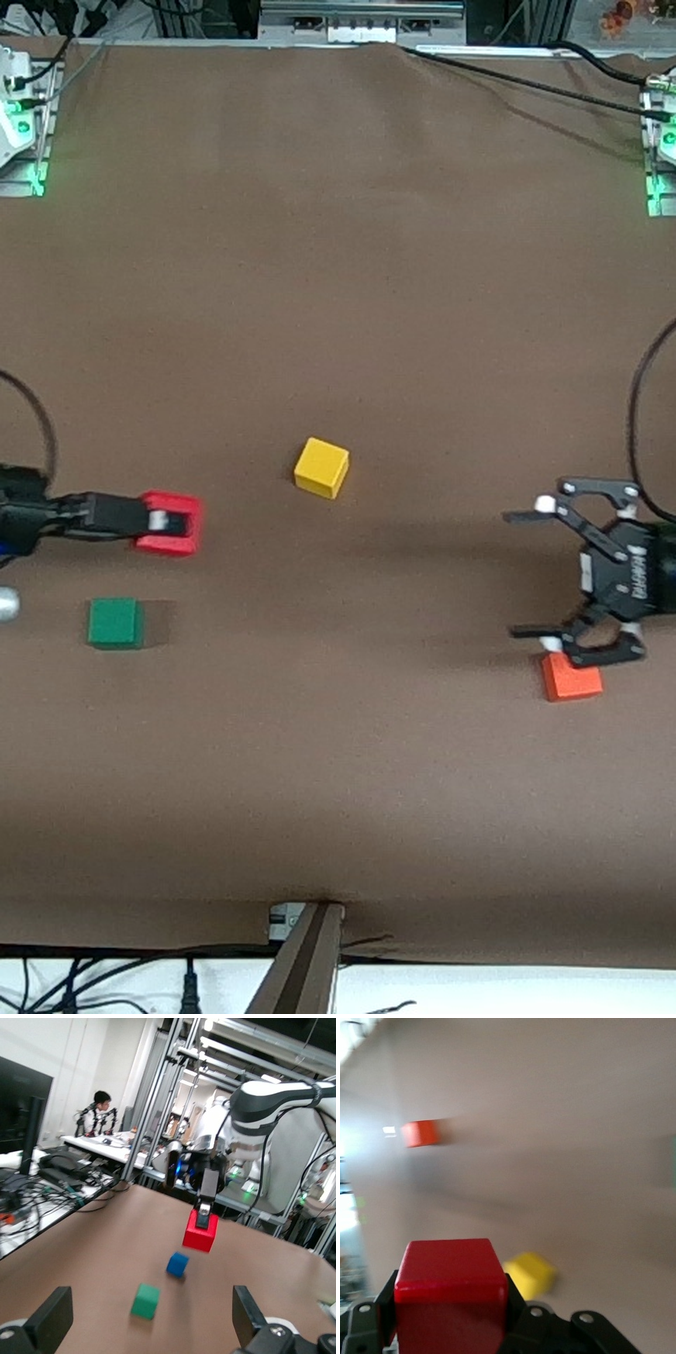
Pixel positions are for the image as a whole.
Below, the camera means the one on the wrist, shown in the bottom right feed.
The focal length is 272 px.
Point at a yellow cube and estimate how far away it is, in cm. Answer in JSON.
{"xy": [529, 1273], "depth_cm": 39.4}
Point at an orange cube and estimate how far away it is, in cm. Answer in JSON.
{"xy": [420, 1133], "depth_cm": 57.1}
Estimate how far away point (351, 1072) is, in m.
0.967
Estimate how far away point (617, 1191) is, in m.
0.308
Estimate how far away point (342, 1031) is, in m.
0.941
